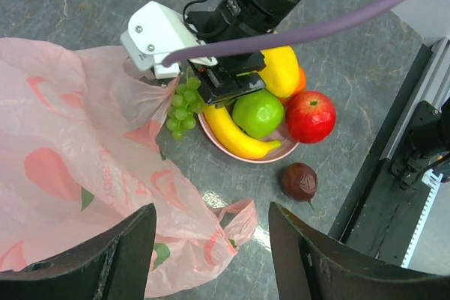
### Which side of the banana needs a block so the red apple can't slide sideways into it, right or left, from the camera's view?
Right

### Which way should the gripper drift, right or left, to steer clear of the red apple?
Left

### Gripper shoves the banana sideways, camera view: which way does it go, right or left?
Right

